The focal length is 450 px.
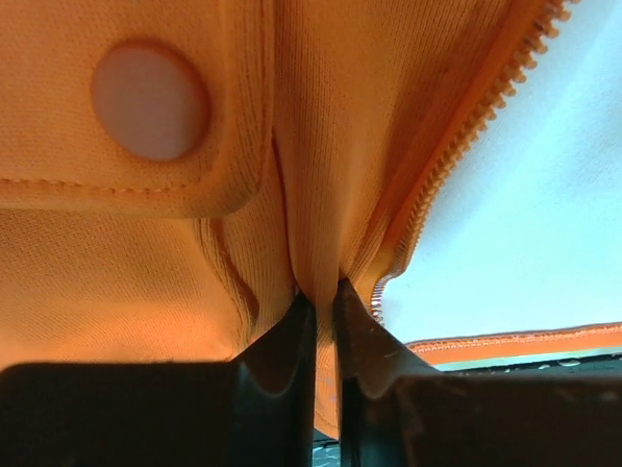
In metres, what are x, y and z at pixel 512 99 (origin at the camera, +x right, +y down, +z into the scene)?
(0.047, -0.031, 0.103)

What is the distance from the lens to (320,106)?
8.7cm

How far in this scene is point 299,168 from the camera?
97 millimetres

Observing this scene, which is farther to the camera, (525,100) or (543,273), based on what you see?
(543,273)

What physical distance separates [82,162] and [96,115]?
11 millimetres

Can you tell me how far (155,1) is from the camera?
2.84 inches

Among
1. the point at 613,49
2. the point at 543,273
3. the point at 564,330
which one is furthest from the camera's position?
the point at 564,330

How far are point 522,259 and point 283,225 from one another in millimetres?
90

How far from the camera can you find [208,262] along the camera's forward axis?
0.115 m

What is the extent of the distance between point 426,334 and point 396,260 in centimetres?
6.9

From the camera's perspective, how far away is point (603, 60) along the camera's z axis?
99 millimetres

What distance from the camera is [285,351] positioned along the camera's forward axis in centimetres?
8.9

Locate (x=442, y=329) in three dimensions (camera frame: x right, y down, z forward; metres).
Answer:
(0.055, 0.040, 0.187)

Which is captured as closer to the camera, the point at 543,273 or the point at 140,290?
the point at 140,290

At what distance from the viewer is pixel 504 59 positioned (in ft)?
0.310

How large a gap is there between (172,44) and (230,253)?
52 mm

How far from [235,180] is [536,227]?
0.324 feet

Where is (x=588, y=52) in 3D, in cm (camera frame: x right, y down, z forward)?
(6.2, -4.1, 9.7)

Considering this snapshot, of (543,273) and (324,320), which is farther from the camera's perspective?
(543,273)

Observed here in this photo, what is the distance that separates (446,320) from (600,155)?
0.086 m

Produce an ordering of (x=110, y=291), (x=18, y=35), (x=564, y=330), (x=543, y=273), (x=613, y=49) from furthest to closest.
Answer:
(x=564, y=330) → (x=543, y=273) → (x=110, y=291) → (x=613, y=49) → (x=18, y=35)

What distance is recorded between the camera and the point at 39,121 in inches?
3.28

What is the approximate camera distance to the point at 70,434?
3.2 cm
